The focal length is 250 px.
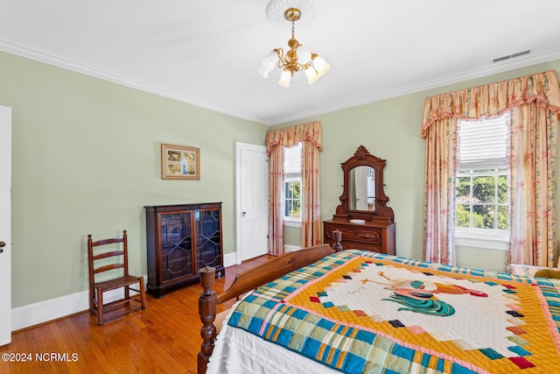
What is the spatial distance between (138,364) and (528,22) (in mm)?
4128

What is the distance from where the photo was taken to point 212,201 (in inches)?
161

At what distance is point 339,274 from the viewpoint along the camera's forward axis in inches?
68.0

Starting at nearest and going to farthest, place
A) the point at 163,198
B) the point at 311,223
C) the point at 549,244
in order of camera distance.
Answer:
the point at 549,244
the point at 163,198
the point at 311,223

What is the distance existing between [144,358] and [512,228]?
375 cm

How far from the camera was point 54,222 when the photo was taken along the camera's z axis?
2602mm

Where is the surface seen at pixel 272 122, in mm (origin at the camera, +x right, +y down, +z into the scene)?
(-147, -1277, 5012)

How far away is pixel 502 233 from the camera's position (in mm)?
2895

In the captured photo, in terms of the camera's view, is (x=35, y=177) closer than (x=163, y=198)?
Yes

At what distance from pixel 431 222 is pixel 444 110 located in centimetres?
137

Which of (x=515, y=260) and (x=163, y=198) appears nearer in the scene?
(x=515, y=260)

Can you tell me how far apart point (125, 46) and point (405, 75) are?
3.05 meters

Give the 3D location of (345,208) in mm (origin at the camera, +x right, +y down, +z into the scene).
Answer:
(1018, 328, 3967)

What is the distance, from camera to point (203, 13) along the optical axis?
1.96m

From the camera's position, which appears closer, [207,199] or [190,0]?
[190,0]

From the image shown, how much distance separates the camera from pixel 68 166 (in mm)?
2693

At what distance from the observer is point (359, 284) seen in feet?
5.12

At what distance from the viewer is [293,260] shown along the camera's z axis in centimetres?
195

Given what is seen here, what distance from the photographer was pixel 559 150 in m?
2.55

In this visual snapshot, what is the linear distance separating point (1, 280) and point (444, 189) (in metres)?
4.47

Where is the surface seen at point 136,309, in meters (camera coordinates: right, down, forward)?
(-1.57, 1.35, 2.79)

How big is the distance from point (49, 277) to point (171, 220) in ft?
4.16

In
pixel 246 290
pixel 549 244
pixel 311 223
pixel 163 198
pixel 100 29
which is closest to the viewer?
pixel 246 290
